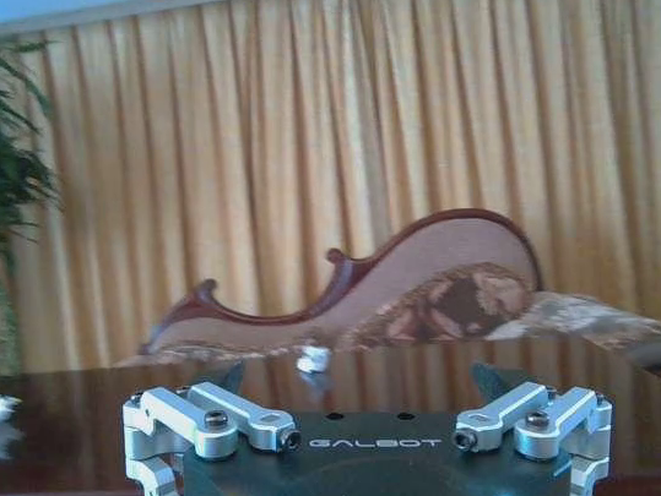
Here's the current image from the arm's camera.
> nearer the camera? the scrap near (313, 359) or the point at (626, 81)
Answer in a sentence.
From the camera's viewpoint, the closer of the scrap near (313, 359) and the point at (626, 81) is the scrap near (313, 359).
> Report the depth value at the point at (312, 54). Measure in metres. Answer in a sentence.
The point at (312, 54) has a depth from the camera of 2.54 meters.
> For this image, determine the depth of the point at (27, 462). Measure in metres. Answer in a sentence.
The camera sees the point at (27, 462) at a depth of 0.47 meters.
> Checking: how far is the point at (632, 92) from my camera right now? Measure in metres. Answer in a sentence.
Along the camera's viewing axis, the point at (632, 92) is 2.39 meters out.
